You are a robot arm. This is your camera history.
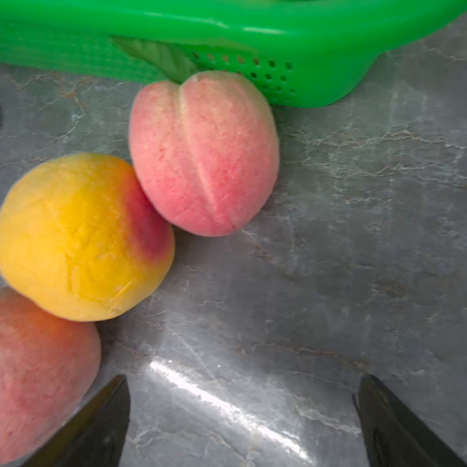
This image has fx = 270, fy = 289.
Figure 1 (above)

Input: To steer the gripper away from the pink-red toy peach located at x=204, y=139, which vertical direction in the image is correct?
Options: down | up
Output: down
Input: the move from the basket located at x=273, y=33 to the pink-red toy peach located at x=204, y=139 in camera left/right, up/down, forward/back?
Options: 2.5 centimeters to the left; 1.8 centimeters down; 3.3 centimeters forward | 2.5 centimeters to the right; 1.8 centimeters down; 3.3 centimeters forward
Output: 2.5 centimeters to the left; 1.8 centimeters down; 3.3 centimeters forward
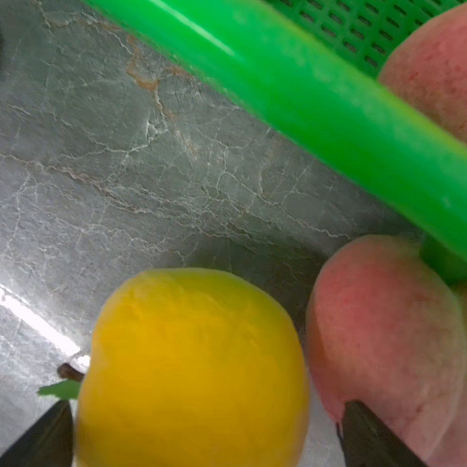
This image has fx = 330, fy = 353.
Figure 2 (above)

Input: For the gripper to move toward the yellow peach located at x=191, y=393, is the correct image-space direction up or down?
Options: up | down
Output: up
